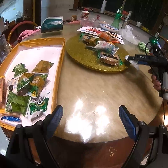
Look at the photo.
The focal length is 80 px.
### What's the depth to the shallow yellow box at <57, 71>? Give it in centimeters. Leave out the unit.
17.6

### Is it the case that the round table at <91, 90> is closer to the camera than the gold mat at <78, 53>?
yes

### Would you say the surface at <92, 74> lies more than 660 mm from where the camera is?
no

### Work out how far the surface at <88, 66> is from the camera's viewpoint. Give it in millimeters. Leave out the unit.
273

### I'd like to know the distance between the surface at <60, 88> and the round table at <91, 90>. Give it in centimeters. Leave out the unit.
9.3

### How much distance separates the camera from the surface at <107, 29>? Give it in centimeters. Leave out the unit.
54.0

